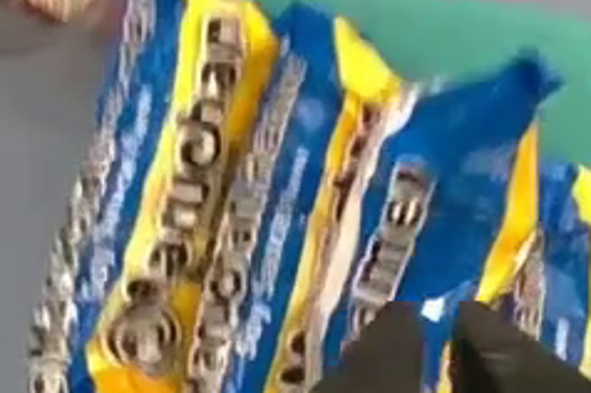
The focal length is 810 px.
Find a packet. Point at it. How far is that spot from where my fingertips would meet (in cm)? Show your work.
Where the fingertips would meet: pixel (453, 345), depth ≈ 10.9 cm
Packet: pixel (194, 50), depth ≈ 19.1 cm
Forward = object depth - fingertip depth = 19.1 - 10.9 = 8.2 cm
Right of the fingertips ≈ -5.3 cm
Down from the fingertips ≈ -5.5 cm
Distance = √(forward² + right² + down²) = √(8.2² + (-5.3)² + (-5.5)²) = 11.2 cm
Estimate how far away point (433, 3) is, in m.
0.29
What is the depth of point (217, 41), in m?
0.19
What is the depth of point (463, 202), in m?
0.18
